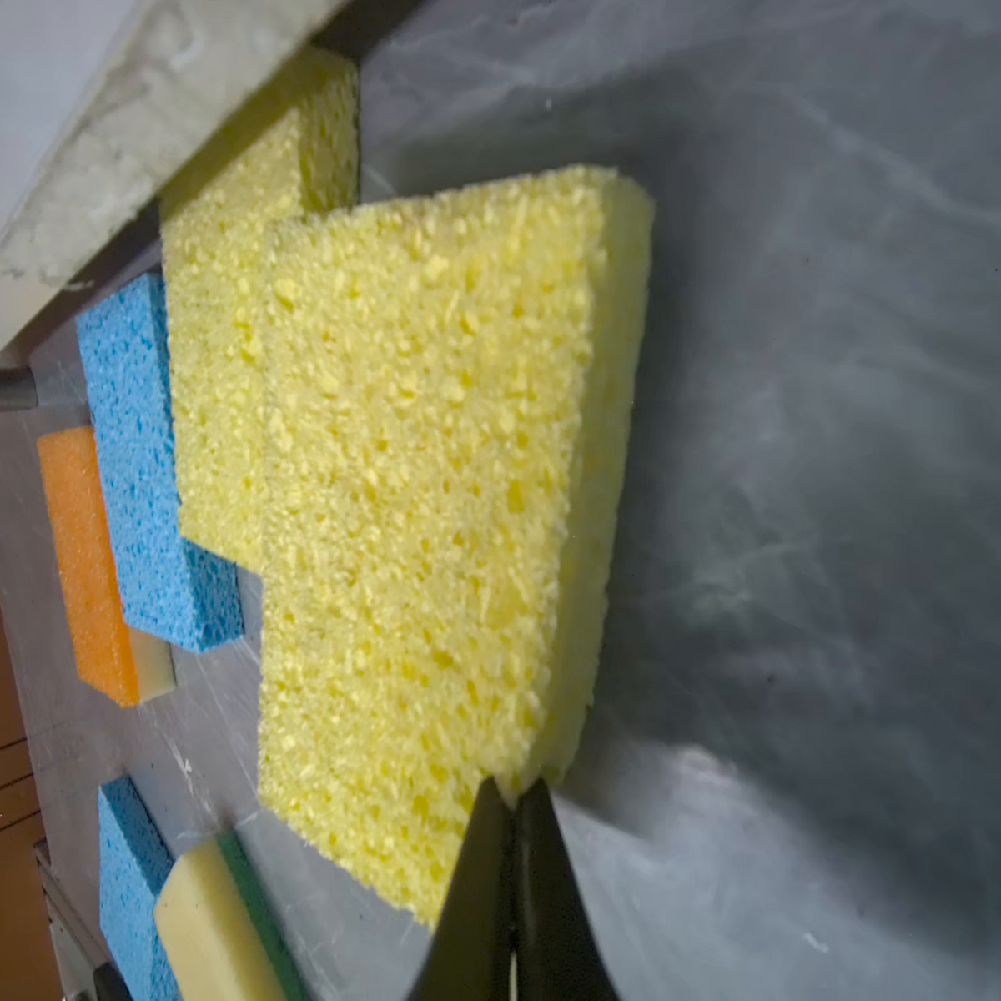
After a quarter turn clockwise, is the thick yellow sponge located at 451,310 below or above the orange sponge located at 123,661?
below
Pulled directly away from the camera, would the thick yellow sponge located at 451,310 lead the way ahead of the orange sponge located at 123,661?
no
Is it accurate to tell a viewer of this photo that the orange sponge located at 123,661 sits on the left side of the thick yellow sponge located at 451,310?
yes
